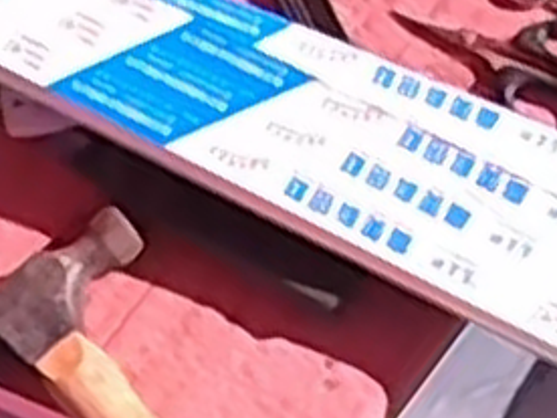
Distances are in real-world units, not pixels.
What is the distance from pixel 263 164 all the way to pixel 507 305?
0.12 metres

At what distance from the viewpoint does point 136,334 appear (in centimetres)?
64.5

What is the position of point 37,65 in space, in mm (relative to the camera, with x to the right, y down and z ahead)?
(-112, -66, 647)

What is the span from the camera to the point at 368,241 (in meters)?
0.61

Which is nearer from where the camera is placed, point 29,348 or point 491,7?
point 29,348

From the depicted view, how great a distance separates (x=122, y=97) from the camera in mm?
639

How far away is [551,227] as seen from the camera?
0.60 m

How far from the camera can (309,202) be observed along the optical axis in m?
0.62

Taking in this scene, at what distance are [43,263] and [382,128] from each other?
0.556ft

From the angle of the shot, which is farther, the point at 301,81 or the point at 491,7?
the point at 491,7

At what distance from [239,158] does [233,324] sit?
79 millimetres

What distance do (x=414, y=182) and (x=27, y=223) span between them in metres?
0.19

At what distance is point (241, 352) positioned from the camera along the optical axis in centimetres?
64.2

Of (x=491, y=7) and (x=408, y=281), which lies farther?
(x=491, y=7)

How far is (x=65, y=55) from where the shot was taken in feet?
2.12

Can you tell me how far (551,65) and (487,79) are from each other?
0.105ft

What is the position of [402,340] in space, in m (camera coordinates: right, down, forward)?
(0.057, 0.061, 0.640)

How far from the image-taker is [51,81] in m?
0.64

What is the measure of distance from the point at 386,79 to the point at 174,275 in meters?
0.14

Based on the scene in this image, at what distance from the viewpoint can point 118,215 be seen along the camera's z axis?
64.6 cm

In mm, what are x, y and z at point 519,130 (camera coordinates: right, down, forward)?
(111, -36, 638)
